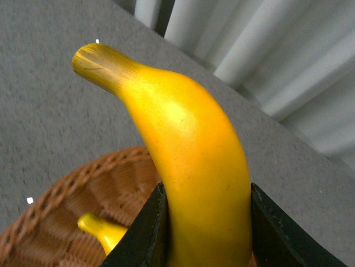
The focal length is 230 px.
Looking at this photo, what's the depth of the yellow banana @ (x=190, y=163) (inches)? It's about 3.1in away.
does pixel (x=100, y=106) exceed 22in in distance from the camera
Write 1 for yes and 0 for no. 0
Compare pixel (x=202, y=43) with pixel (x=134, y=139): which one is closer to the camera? It looks like pixel (x=134, y=139) is nearer.
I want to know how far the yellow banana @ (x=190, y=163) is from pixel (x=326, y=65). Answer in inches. Close to 13.2in.
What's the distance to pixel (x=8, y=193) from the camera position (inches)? Close to 9.5in.
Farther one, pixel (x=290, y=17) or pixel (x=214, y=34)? Pixel (x=214, y=34) is farther.
